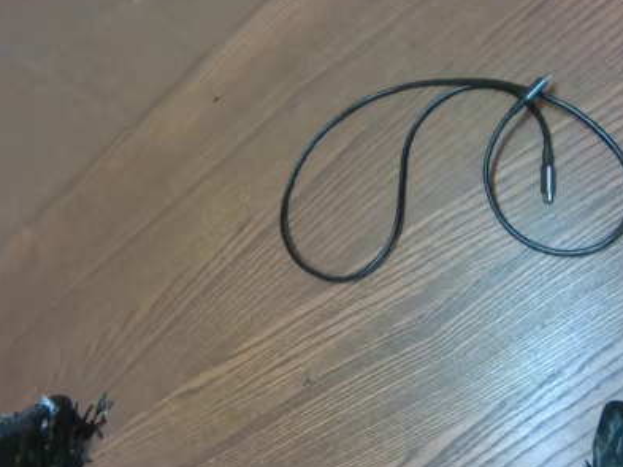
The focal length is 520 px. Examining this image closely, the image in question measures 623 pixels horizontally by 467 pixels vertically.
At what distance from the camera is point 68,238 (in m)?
0.731

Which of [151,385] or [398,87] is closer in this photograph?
[398,87]

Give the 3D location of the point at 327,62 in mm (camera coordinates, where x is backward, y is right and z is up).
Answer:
(-565, 18, 188)

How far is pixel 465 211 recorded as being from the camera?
1.422ft

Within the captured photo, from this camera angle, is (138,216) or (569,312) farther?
(138,216)

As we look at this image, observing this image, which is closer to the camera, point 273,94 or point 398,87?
point 398,87

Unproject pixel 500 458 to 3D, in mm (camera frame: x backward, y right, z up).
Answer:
(-367, 139, -166)

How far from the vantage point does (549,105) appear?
0.419m

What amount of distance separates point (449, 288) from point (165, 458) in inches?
13.46

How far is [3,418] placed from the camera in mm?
698

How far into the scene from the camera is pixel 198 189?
0.619 meters

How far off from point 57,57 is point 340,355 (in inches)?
18.91

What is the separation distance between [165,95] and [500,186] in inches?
18.63

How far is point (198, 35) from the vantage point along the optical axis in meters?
0.660

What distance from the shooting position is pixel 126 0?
596 mm

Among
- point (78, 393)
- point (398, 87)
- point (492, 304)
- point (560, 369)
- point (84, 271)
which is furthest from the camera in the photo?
point (84, 271)

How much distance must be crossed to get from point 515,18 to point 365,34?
0.159 metres

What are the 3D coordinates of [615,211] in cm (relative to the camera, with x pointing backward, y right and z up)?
(-37.0, 22.9, 1.7)

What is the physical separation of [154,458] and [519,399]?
0.377 meters

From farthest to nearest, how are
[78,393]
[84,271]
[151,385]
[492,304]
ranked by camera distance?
1. [84,271]
2. [78,393]
3. [151,385]
4. [492,304]

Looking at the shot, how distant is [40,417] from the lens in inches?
3.39

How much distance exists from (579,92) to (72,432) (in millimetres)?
437

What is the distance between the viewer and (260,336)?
51.2cm
